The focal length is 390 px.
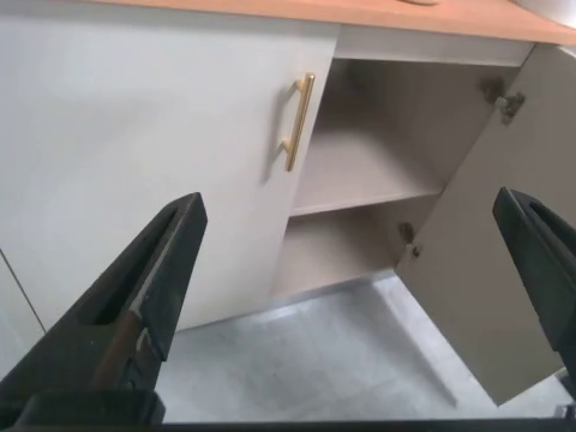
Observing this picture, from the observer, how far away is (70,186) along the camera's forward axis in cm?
44.5

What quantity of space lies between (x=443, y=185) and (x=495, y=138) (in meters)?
0.153

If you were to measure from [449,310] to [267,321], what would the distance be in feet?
1.427

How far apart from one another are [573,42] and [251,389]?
0.884 metres

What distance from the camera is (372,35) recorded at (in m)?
0.431

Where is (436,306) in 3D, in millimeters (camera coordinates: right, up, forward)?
(345, -210, 875)

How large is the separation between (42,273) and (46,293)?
0.055 metres

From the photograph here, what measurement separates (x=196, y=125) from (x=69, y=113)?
120 mm

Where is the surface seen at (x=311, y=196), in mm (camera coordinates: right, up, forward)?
(44, 35, 696)

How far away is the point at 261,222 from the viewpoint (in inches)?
24.79

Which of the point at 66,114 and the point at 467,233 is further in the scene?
the point at 467,233

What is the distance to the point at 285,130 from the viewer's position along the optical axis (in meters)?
0.496

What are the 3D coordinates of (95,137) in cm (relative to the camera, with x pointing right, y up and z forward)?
(-19.1, 7.8, 40.7)

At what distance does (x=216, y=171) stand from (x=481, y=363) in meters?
0.700

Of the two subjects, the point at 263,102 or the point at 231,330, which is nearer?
the point at 263,102

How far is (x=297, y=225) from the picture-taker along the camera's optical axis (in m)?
0.993

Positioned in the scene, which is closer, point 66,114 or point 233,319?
point 66,114

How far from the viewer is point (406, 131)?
0.869m

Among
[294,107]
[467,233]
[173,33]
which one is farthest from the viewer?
[467,233]

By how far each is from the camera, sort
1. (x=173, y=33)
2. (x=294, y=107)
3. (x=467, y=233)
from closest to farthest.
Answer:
(x=173, y=33)
(x=294, y=107)
(x=467, y=233)

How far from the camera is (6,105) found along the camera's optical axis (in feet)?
1.143

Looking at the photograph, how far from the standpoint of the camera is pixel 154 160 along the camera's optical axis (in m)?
0.459

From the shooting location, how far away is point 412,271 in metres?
0.912
